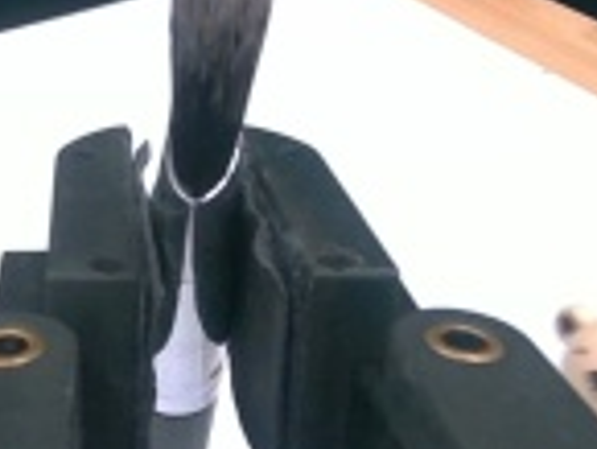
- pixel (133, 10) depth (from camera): 55 cm.
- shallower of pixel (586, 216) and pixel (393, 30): Pixel (586, 216).
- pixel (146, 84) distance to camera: 47 cm.
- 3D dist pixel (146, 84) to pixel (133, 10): 10 cm.
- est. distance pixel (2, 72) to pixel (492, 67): 27 cm.
